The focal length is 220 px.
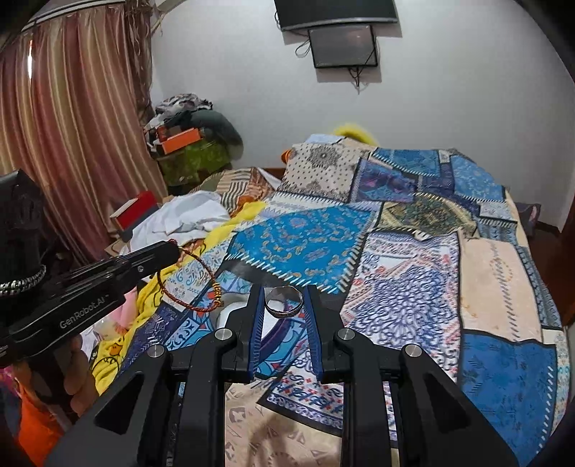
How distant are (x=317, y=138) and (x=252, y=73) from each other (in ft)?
3.36

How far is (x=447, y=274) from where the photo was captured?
22.4 centimetres

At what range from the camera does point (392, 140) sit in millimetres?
1218

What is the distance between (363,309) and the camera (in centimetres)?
23.8

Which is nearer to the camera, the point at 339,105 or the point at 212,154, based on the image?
the point at 339,105

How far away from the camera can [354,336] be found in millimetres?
75

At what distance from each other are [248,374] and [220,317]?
224 millimetres

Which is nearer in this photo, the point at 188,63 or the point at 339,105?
the point at 339,105

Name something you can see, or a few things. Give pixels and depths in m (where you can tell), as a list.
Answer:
- bed (413,287): 0.219 m
- silver ring (283,305)

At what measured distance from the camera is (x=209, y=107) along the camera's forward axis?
1451mm

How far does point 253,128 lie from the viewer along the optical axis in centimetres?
157.5

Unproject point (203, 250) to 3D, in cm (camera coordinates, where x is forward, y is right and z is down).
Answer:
(52.0, -18.7, 3.0)

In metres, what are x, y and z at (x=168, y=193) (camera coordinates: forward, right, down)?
(1.712, -0.960, -0.377)

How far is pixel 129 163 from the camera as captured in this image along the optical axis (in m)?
1.40

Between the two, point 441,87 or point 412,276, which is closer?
point 412,276

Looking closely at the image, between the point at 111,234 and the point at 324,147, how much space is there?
1616 millimetres

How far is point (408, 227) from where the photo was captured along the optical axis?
14.10 inches

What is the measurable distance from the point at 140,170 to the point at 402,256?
6.089 ft
